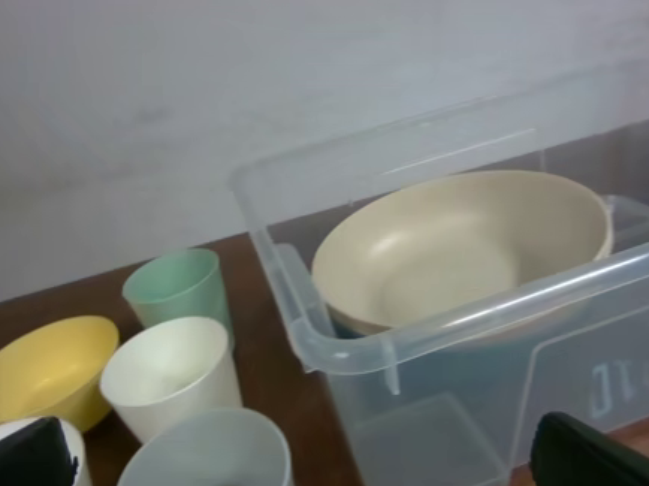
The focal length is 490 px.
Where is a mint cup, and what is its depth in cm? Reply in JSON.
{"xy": [171, 281], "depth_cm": 39.7}
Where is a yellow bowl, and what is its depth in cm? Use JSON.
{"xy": [38, 380], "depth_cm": 41.5}
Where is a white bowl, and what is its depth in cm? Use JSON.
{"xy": [473, 232], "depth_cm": 41.8}
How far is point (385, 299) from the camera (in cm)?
39.2
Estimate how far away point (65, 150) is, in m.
0.543
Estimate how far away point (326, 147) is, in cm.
40.6
